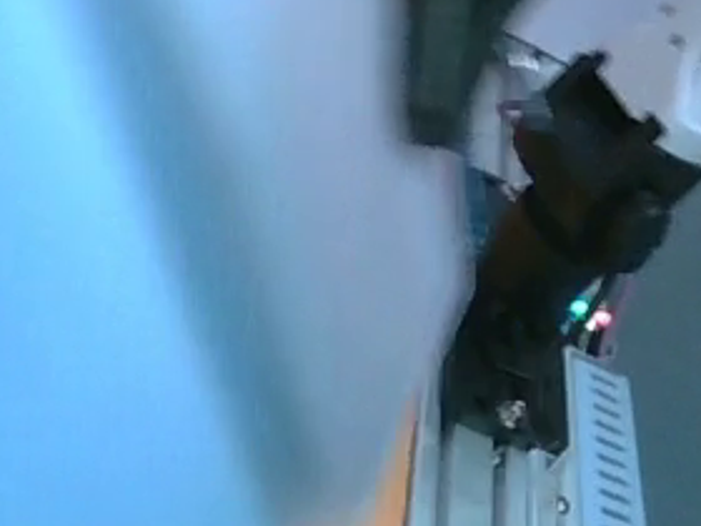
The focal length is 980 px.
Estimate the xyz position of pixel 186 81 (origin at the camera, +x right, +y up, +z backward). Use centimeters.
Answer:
(-1.4, 1.6, -8.5)

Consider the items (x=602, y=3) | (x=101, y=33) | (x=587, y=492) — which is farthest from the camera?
(x=602, y=3)

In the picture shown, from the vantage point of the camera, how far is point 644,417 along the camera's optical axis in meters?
0.545

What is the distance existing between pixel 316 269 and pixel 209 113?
2.8 centimetres

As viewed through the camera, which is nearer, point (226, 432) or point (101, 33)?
point (101, 33)

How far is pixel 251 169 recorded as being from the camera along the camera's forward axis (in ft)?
0.311

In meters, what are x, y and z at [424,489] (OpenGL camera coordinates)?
(0.034, -0.101, -0.444)

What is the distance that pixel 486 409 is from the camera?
48.0cm

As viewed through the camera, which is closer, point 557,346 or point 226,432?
point 226,432

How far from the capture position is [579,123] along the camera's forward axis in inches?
17.97

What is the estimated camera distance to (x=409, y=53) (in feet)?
0.442

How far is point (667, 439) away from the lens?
1.774 feet

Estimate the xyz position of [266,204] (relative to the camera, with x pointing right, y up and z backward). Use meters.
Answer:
(-0.008, 0.006, -0.098)

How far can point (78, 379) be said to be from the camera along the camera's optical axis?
7.7 centimetres

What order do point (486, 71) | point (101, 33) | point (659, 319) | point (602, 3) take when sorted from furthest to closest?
point (602, 3), point (659, 319), point (486, 71), point (101, 33)

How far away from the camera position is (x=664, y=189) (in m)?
0.448

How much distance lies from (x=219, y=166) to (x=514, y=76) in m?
0.674

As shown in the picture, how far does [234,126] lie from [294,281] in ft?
0.068

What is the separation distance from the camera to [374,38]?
12.5 cm

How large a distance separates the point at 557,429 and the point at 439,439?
0.217ft

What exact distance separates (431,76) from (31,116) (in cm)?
7.5
